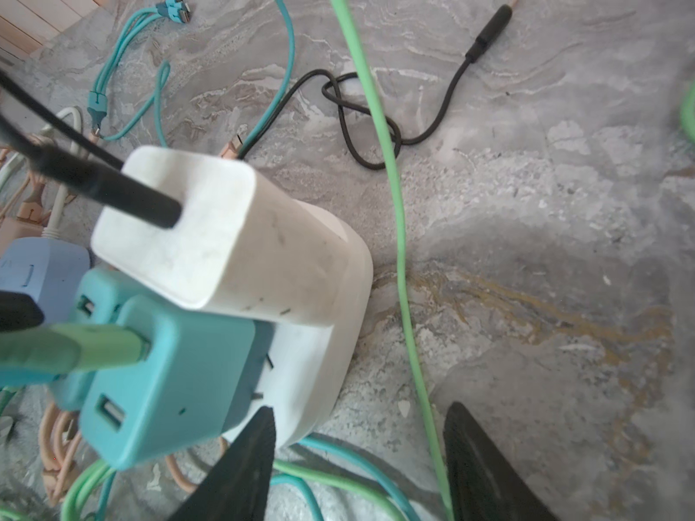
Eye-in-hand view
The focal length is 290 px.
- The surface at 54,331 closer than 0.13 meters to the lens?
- yes
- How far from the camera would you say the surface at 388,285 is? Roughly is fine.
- 0.13 meters
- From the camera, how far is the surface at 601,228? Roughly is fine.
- 0.10 meters
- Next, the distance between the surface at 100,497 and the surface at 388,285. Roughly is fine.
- 0.21 meters
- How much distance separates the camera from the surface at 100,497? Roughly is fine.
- 0.18 meters
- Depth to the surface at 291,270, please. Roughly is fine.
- 0.08 meters
